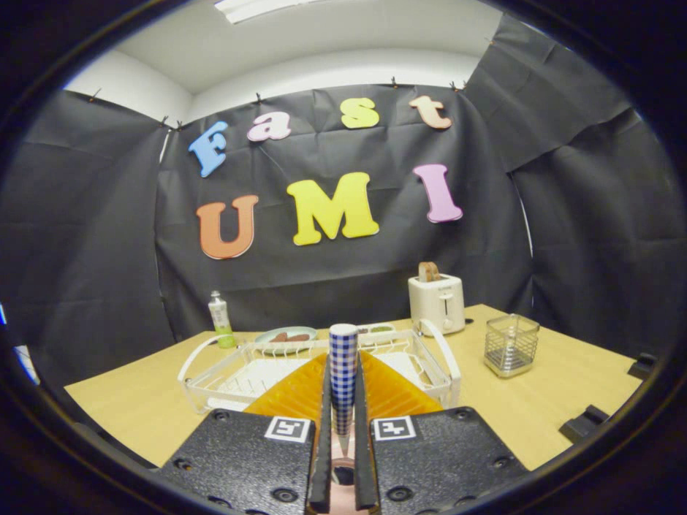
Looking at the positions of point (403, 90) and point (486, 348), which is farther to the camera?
point (403, 90)

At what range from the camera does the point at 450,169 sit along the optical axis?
35.90 inches

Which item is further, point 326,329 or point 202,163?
point 202,163

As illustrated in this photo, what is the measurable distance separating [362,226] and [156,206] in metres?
1.088

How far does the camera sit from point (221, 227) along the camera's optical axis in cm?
94.7

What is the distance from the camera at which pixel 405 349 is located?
52.7cm

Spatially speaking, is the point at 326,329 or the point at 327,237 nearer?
the point at 326,329

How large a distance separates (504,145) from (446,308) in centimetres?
100.0

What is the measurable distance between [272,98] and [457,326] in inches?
60.06

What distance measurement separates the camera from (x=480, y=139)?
907mm

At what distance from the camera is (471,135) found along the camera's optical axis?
915 millimetres

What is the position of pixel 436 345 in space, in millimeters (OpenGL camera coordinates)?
(231, -250, -513)

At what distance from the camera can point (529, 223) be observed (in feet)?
2.703

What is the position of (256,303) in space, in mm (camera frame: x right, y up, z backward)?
(-362, -217, -914)

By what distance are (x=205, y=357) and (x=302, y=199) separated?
768 millimetres

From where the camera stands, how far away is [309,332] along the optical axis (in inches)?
30.03

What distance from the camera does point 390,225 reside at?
924 mm
